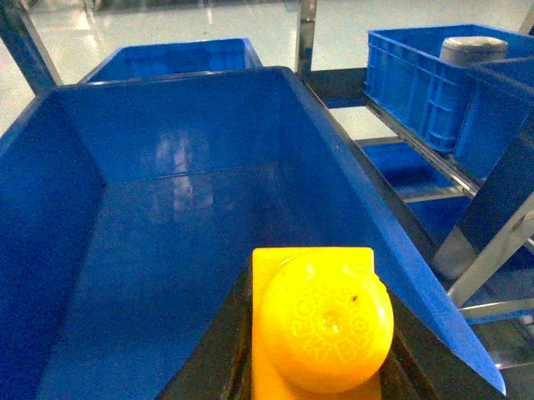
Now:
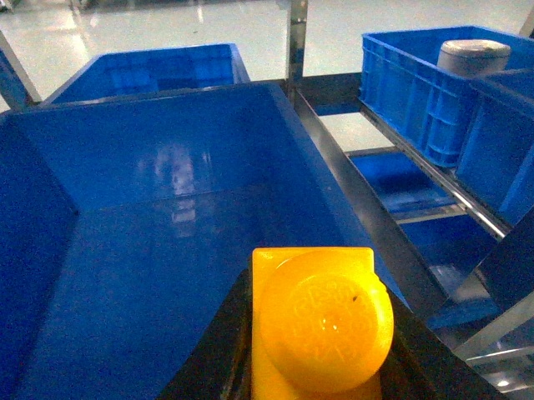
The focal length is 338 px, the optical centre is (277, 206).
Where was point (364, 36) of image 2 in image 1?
[369, 32]
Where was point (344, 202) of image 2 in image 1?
[349, 157]
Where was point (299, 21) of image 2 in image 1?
[308, 20]
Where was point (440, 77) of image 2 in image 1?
[439, 67]
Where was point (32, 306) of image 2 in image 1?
[69, 259]
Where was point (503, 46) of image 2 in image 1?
[501, 42]
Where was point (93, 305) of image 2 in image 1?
[122, 261]
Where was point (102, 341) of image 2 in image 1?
[130, 290]
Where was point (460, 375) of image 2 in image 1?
on the gripper
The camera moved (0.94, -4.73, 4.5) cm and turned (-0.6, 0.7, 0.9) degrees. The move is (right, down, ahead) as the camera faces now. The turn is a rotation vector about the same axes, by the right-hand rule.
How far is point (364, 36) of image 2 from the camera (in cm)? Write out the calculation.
Match in image 1: (369, 32)
Lens distortion: small
Corrected for the turn = (369, 32) rotated by (0.6, -0.7, -0.9) degrees = (362, 27)
Parallax in y = 27 - 36 = -9 px, too small to triangulate
Depth ≈ 83.9 cm
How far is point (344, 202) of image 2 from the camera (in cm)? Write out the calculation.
Match in image 1: (349, 157)
Lens distortion: small
Corrected for the turn = (349, 157) rotated by (0.6, -0.7, -0.9) degrees = (344, 152)
Parallax in y = 152 - 202 = -50 px
Pixels from centre = 152 - 206 = -54 px
Depth = (focal length · move down - pixels from centre · move ahead) / parallax = (338 · (-4.73) - (-54) · 4.5) / (-50) = (-1598.74 - (-243)) / (-50) = -1355.74 / (-50) = 27.1 cm
